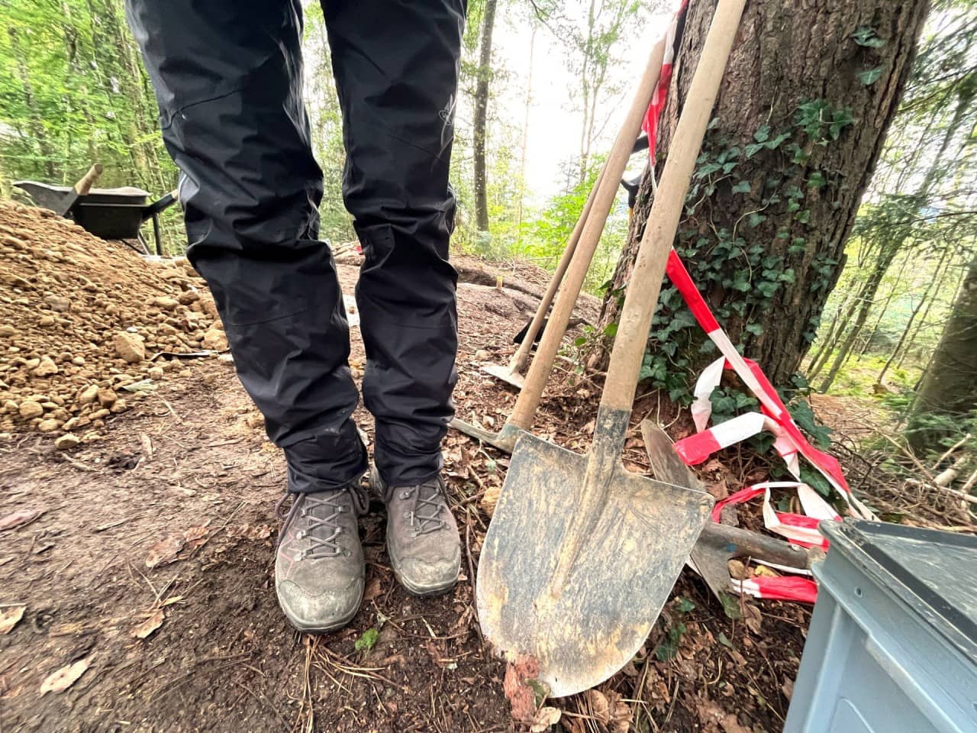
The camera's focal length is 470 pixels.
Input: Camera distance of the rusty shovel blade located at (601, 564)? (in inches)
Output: 23.4 inches
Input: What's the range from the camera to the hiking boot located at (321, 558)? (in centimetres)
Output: 60.7 centimetres
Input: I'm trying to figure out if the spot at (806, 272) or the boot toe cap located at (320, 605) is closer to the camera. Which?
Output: The boot toe cap located at (320, 605)
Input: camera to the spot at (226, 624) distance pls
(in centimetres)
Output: 56.3 centimetres
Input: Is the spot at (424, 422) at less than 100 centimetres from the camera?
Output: Yes
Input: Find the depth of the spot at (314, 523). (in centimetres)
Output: 63.4 centimetres
